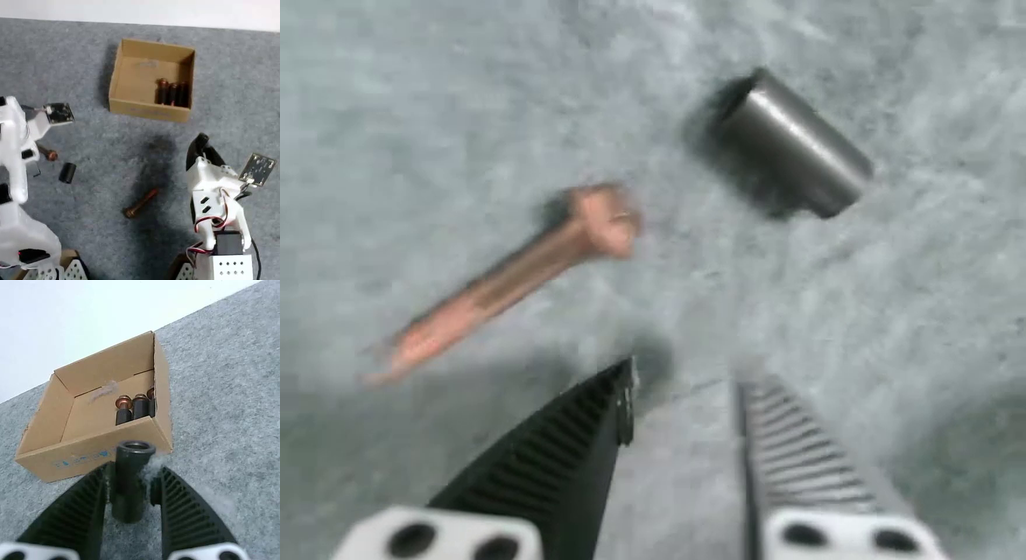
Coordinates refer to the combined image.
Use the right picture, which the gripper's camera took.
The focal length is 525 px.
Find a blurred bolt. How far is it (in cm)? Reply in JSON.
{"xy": [503, 281], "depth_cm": 12.8}
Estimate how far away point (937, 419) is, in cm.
16.6
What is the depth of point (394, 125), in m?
0.11
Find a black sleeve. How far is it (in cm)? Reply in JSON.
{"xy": [793, 142], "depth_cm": 11.4}
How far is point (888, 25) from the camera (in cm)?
11.3
